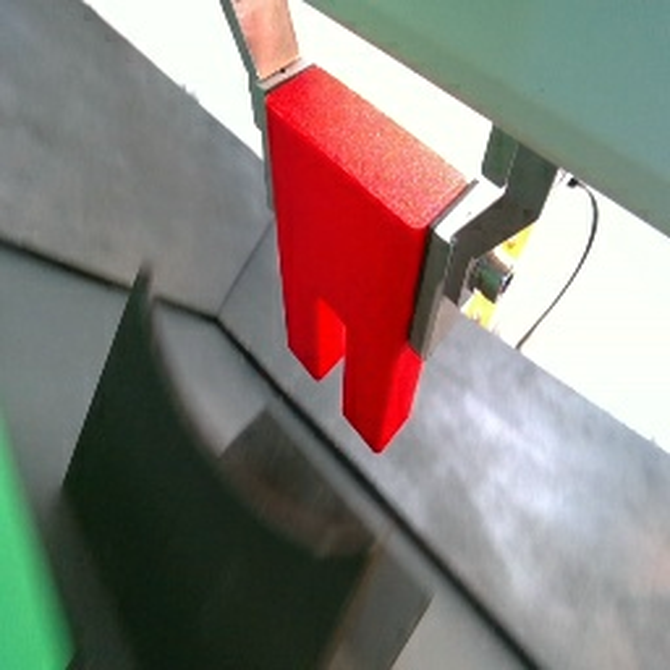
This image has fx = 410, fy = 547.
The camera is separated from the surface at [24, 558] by 3 inches.
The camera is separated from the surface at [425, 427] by 14 inches.
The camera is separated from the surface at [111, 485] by 6 inches.
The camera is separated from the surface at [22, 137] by 12 inches.
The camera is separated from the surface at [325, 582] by 4 inches.
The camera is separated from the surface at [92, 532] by 6 inches.
